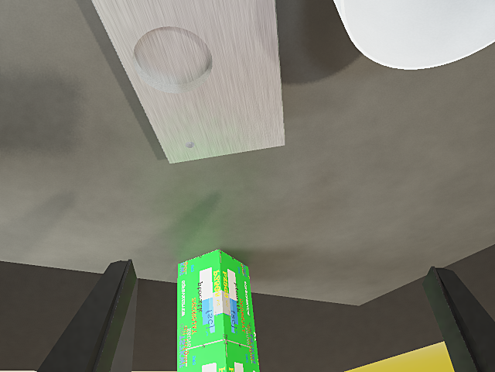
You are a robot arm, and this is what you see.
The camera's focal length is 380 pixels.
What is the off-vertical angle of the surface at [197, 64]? About 90°.
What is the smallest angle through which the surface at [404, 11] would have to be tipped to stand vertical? About 3°.
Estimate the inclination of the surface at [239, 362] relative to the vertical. About 0°.
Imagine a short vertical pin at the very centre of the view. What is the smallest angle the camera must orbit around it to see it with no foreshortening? About 35°.
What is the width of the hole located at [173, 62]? About 4 cm.
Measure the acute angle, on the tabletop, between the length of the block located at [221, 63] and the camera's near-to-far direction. About 3°.
